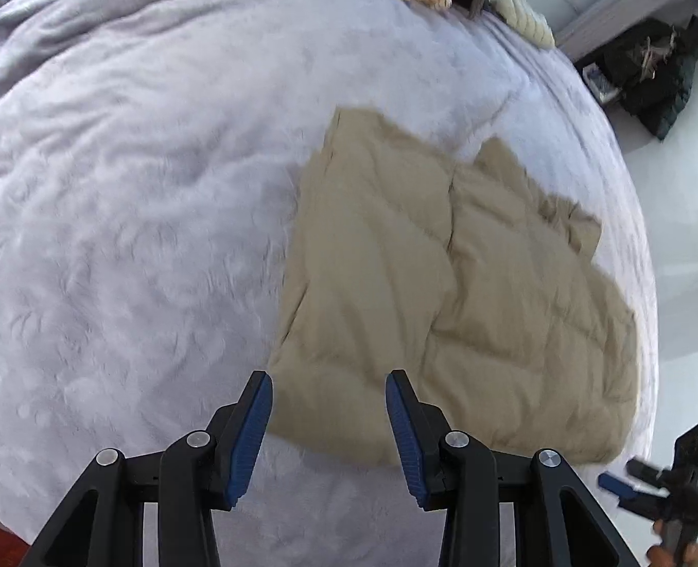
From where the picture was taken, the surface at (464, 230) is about 9.2 in away.
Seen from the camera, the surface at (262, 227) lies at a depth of 9.4 in.
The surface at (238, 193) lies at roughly 9.5 in from the camera.
